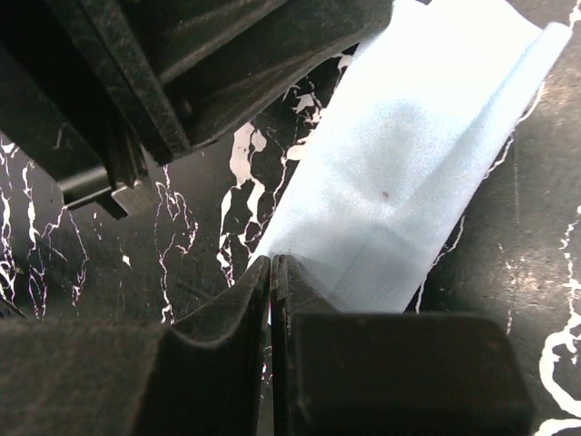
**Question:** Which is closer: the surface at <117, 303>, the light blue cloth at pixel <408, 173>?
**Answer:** The light blue cloth at pixel <408, 173>.

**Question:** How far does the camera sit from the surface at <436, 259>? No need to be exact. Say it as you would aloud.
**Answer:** Five inches.

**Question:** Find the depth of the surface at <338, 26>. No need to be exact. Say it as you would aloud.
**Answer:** Four inches.

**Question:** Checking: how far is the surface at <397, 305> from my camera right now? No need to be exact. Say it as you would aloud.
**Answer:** Five inches.

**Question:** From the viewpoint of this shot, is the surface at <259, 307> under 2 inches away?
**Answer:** No.

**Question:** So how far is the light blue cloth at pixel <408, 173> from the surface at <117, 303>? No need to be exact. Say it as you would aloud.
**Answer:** Seven inches.

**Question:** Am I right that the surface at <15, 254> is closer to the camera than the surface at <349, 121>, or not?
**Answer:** No.

